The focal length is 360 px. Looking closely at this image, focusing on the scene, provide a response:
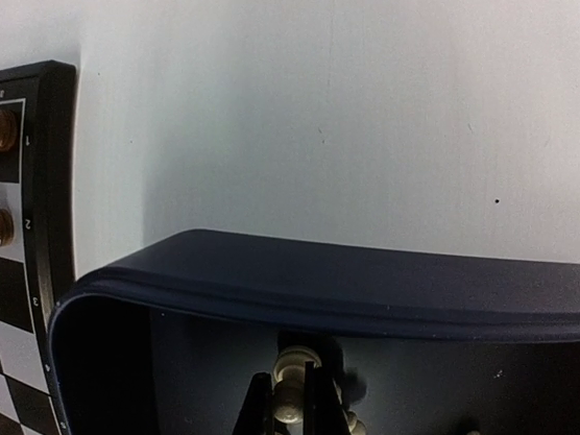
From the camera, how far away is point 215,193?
11.9 centimetres

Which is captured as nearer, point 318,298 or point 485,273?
point 318,298

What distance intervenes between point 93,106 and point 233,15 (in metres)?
0.06

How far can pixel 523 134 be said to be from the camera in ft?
0.34

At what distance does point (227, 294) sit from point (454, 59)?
0.10 m

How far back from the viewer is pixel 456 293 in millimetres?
74

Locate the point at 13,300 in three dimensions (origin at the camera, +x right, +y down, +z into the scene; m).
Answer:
(-0.118, 0.037, 0.119)

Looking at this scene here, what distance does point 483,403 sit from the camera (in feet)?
0.39

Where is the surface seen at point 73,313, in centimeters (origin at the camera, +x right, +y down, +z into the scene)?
(-5.2, 2.4, 7.4)

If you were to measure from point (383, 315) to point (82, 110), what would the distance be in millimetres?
129

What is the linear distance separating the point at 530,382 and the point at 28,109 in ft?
0.74

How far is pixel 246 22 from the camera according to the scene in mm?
110

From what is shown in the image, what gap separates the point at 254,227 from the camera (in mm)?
119

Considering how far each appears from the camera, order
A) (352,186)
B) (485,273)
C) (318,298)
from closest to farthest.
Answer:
(318,298), (485,273), (352,186)

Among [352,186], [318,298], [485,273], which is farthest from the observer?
[352,186]

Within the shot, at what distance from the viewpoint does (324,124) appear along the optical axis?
112mm

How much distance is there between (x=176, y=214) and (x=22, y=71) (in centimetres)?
8.7

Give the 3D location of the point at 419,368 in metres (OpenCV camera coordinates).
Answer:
(0.048, 0.056, 0.119)

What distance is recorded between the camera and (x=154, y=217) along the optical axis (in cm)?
12.3

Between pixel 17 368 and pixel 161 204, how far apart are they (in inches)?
4.45

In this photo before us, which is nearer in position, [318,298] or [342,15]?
[318,298]

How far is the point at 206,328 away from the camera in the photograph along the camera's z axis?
124 millimetres

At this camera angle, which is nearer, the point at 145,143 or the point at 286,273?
the point at 286,273
